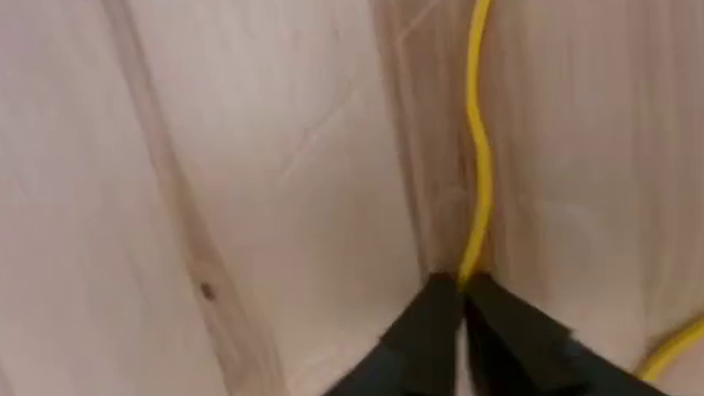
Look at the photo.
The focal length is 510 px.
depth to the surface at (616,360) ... 10.1 centimetres
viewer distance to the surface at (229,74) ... 9.1 centimetres
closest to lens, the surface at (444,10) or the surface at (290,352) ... the surface at (444,10)
